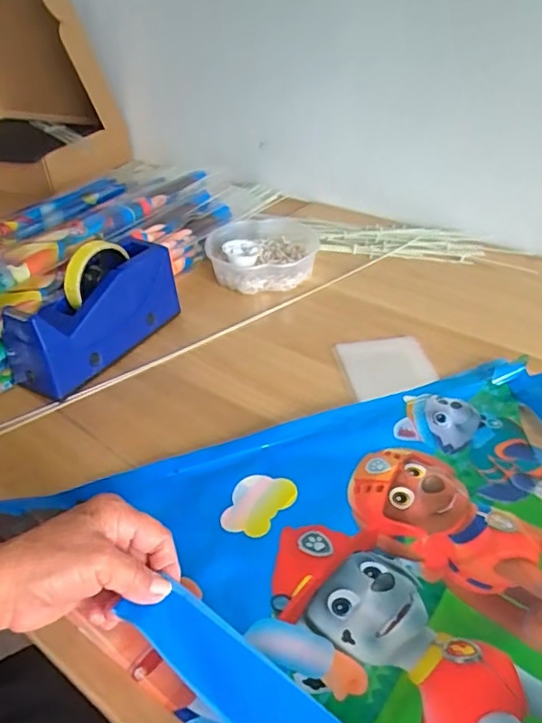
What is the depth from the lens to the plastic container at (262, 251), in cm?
80.4
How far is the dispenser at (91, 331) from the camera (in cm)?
62.0
